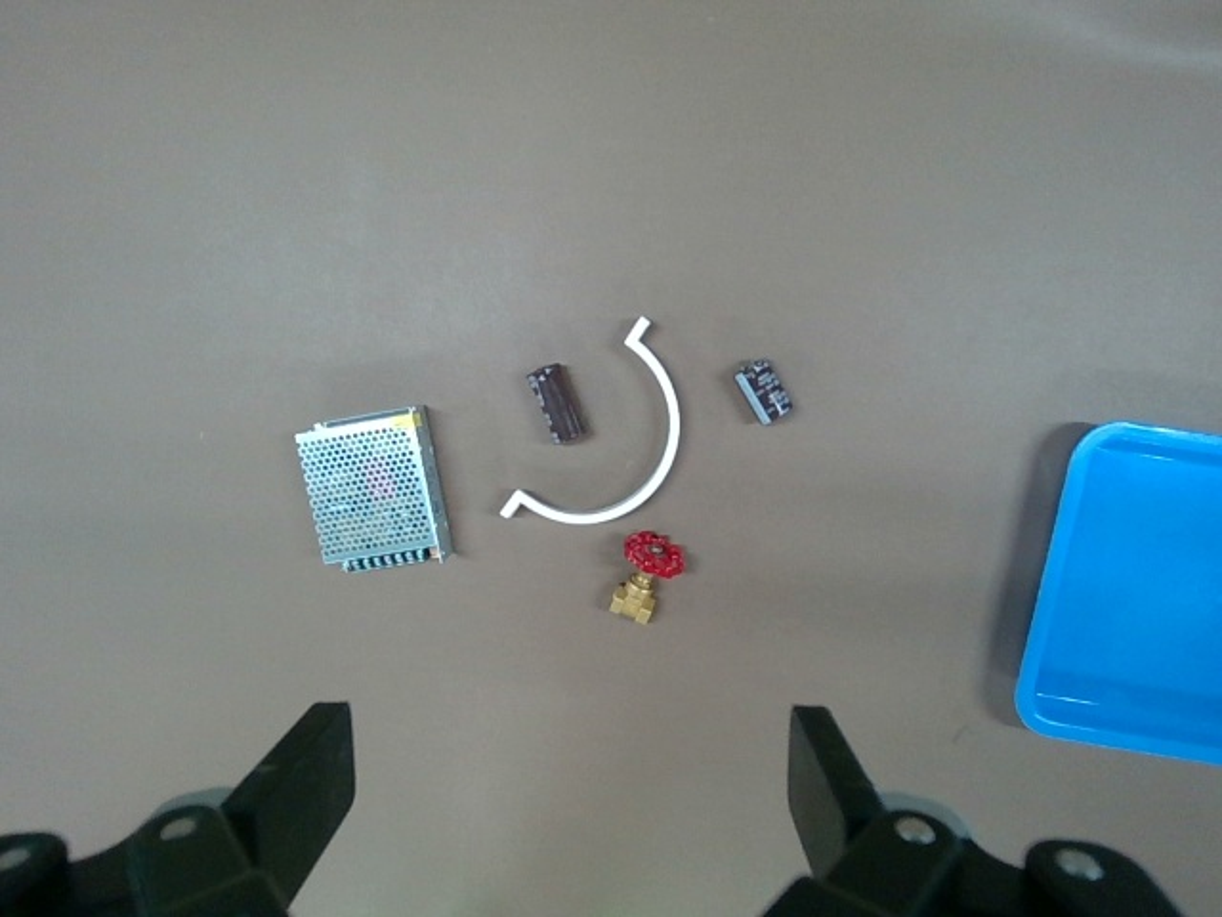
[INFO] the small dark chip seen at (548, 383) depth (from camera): 59 cm
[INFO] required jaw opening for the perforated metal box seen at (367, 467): 10 cm
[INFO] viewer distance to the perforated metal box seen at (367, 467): 59 cm
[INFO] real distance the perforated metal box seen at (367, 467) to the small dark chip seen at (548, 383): 16 cm
